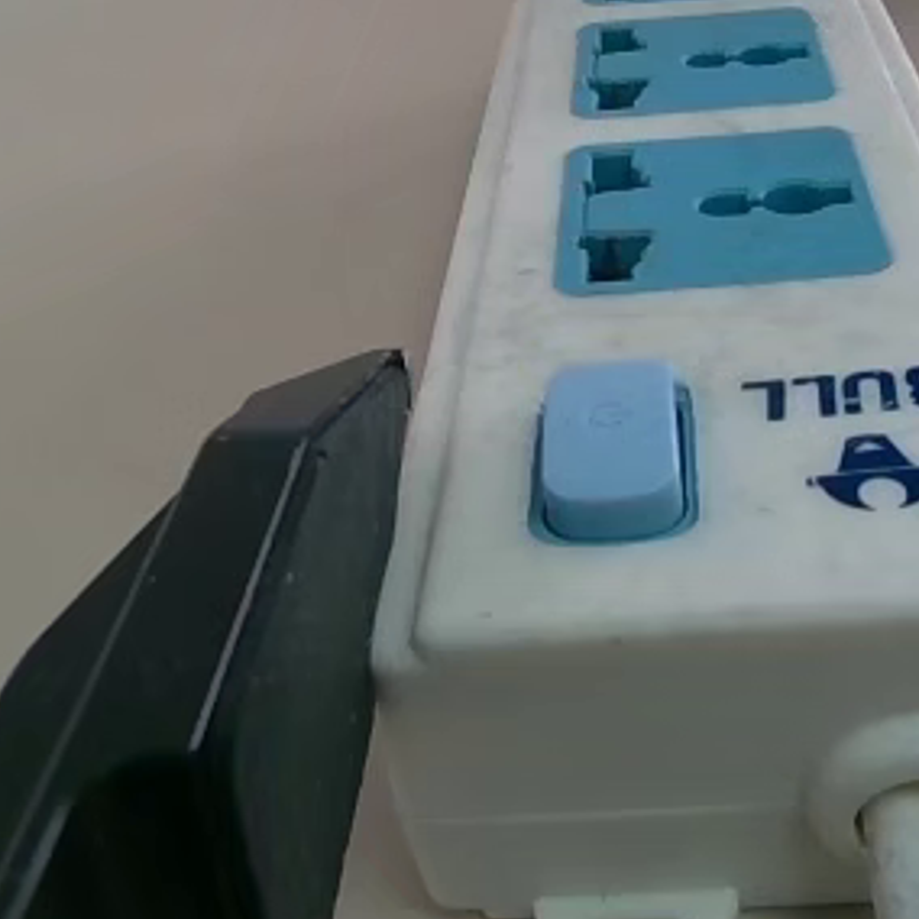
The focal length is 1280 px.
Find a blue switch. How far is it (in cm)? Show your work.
Location: (609, 451)
Endpoints: (538, 451), (684, 451)
Size in pixels = 684 - 538 = 146 px
Actual size ≈ 1.1 cm
Distance from the camera = focal length × actual size / size in pixels = 1280 × 1.1 / 146 = 9.6 cm
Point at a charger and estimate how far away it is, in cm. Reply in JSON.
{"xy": [768, 613], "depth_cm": 8.7}
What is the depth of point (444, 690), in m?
0.09
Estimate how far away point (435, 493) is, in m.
0.10
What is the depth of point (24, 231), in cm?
22.3
